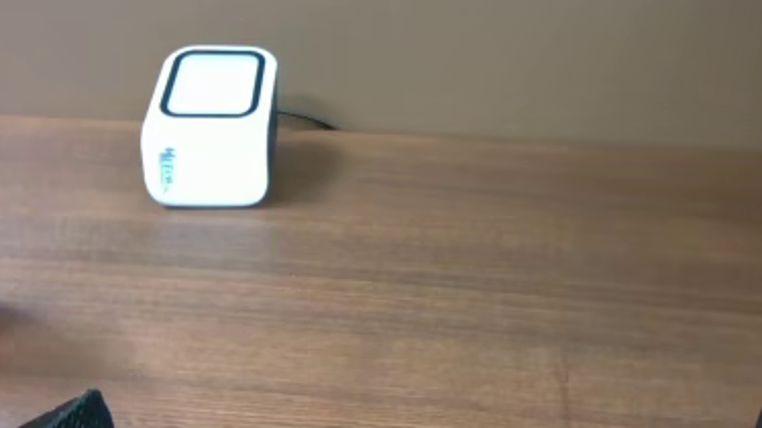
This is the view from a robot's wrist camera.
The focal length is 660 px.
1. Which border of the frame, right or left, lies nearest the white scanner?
Left
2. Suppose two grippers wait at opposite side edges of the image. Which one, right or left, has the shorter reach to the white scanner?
Left
